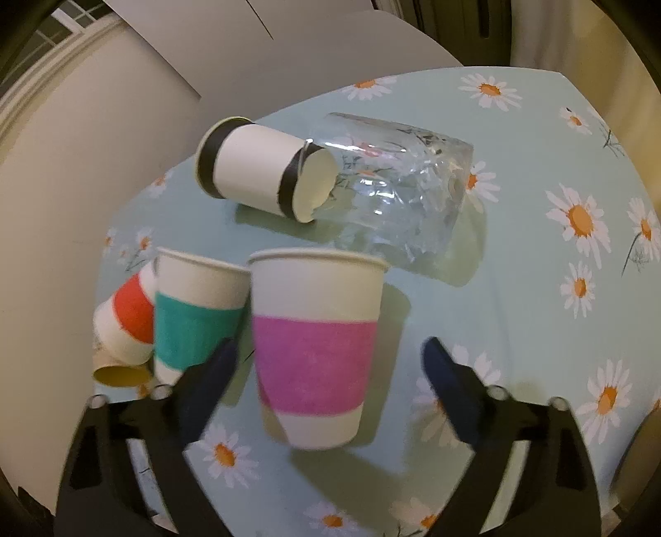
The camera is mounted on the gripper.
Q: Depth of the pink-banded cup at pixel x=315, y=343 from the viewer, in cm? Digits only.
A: 9.8
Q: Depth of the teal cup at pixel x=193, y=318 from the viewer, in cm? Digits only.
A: 13.3
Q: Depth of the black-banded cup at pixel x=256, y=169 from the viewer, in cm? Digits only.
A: 14.2
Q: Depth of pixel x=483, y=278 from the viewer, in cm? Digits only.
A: 13.3
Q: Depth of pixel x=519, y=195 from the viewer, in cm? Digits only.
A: 13.4
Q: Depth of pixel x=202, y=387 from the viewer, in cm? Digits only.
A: 7.4
